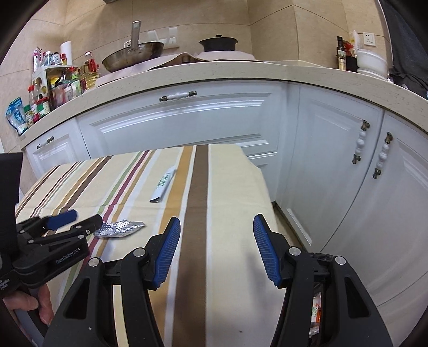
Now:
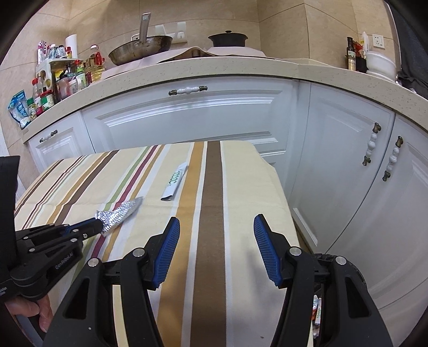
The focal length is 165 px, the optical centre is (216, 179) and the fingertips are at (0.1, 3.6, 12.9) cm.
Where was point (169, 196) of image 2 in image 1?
[157, 198]
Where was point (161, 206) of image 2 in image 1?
[149, 207]
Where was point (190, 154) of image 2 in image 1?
[179, 158]
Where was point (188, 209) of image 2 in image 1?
[175, 209]
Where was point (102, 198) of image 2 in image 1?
[97, 201]
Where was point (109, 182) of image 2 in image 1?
[103, 186]
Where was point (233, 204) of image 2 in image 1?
[217, 204]
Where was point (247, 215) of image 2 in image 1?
[231, 214]
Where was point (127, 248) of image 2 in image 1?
[120, 249]
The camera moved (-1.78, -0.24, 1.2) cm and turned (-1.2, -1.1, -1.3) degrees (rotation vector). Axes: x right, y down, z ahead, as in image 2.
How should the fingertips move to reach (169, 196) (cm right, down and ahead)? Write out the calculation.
In image 1: (157, 198)
Lens distortion: small
Corrected for the turn = (157, 198) rotated by (1.2, 1.1, 1.3) degrees = (160, 193)
Parallax in x = 160 - 169 = -9 px, too small to triangulate
Estimated depth: about 23.2 cm
Right of the camera: about -6.8 cm
Down from the camera: about 2.5 cm
Offset = (right, down, depth) - fingertips = (-6.8, 2.5, 23.2) - (0.1, 3.6, 12.9) = (-6.9, -1.1, 10.3) cm
Would the fingertips close on that exact spot? no
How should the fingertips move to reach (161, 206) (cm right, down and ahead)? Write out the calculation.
In image 1: (149, 207)
Lens distortion: small
Corrected for the turn = (149, 207) rotated by (1.2, 1.1, 1.3) degrees = (152, 202)
Parallax in x = 152 - 161 = -9 px, too small to triangulate
Estimated depth: about 22.3 cm
Right of the camera: about -7.8 cm
Down from the camera: about 3.8 cm
Offset = (right, down, depth) - fingertips = (-7.8, 3.8, 22.3) - (0.1, 3.6, 12.9) = (-7.9, 0.2, 9.4) cm
Would the fingertips close on that exact spot? no
